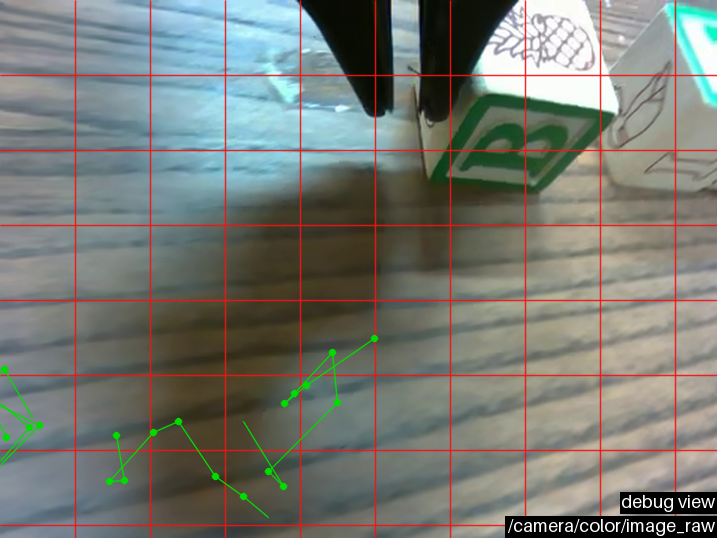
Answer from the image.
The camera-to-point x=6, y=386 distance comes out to 3in.
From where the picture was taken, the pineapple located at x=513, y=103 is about 3in away.
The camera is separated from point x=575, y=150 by 4in.
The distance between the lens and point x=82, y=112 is 4in.
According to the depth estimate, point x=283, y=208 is 4in from the camera.
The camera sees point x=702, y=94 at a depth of 4in.
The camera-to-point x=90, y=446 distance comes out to 3in.
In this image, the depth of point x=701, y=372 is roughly 4in.
